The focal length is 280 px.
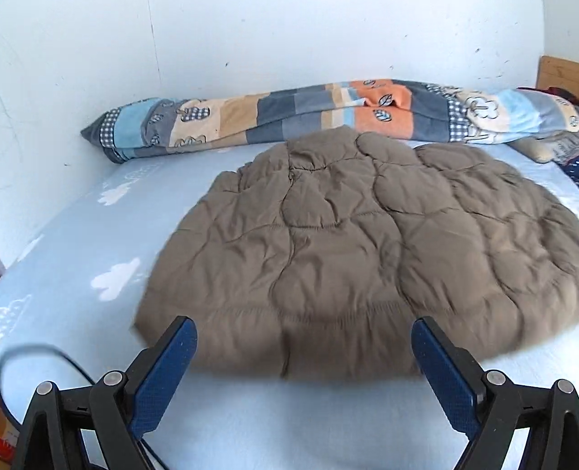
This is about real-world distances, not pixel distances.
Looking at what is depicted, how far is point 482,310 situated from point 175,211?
515mm

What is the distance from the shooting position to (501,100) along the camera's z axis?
595 mm

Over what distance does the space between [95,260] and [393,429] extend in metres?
0.503

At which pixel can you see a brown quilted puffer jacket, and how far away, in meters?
[352,255], 0.214 meters

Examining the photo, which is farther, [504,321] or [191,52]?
[191,52]

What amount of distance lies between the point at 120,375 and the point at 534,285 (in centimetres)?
29.0

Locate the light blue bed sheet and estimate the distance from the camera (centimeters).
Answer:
[261,437], 18.5 centimeters

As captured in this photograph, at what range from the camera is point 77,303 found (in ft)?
1.076

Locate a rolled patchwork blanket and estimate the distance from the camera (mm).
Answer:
(329,114), 727 mm

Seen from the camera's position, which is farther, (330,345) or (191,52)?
(191,52)

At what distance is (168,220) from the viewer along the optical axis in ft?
1.604

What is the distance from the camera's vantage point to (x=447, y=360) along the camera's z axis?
7.3cm

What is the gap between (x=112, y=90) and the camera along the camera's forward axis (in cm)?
82.2

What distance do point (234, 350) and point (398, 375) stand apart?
124mm

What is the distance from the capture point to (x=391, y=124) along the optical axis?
0.704m

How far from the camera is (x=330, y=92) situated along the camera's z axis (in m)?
0.770

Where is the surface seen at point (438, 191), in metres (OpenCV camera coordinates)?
(0.153, -0.046, 0.256)

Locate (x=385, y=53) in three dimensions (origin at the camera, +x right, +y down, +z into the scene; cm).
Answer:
(39.7, -78.0, 95.9)

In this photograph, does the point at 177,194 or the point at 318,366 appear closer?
the point at 318,366

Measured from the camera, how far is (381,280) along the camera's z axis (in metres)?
0.197
